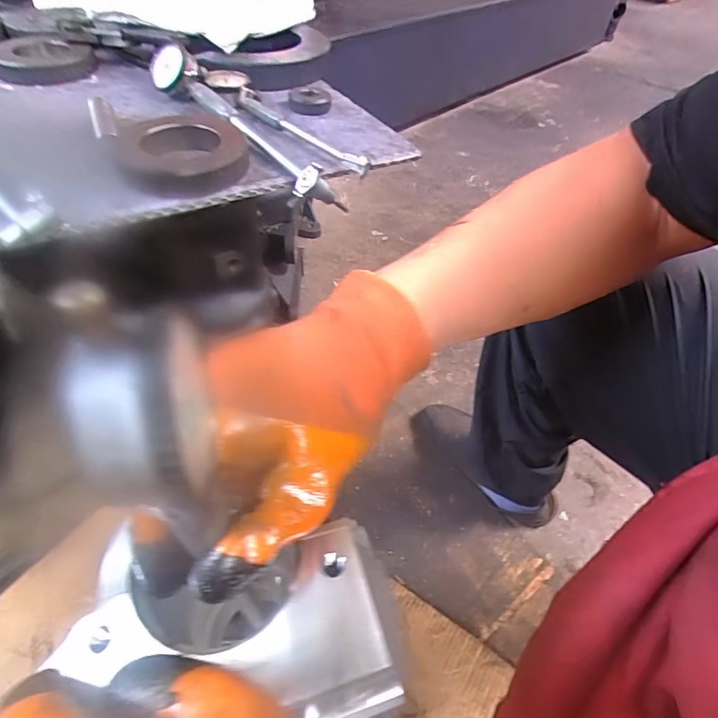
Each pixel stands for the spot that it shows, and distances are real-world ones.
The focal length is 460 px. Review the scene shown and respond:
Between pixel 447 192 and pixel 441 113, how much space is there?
515 millimetres

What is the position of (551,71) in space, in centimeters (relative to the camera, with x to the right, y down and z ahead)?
(88.0, -131.8, 208.7)

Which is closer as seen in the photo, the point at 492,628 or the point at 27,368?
the point at 492,628

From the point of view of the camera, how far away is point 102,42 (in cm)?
60.0

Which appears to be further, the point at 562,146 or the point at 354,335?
the point at 562,146

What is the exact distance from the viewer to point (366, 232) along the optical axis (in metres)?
1.259

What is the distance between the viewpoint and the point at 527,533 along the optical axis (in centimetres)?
70.2

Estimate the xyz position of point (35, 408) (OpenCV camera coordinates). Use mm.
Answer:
(-552, 84, 778)

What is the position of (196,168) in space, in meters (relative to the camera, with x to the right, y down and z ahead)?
(-0.143, -0.168, 0.402)

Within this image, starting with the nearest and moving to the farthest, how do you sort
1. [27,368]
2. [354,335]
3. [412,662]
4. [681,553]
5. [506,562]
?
[354,335]
[681,553]
[412,662]
[506,562]
[27,368]

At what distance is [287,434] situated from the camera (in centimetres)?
19.2

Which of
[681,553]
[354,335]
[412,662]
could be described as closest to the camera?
[354,335]

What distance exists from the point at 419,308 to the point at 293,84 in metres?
0.513

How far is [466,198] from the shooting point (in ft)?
4.743

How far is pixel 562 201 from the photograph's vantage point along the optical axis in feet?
0.852

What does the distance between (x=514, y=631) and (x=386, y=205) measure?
1086mm

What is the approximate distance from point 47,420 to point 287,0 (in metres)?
0.819

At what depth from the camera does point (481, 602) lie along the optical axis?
0.633 meters

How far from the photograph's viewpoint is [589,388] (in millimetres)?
444

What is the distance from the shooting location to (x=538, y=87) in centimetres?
198.9

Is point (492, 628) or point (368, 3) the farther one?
point (368, 3)

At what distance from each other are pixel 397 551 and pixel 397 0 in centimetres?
174.8

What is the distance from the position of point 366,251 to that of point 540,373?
80.0 centimetres
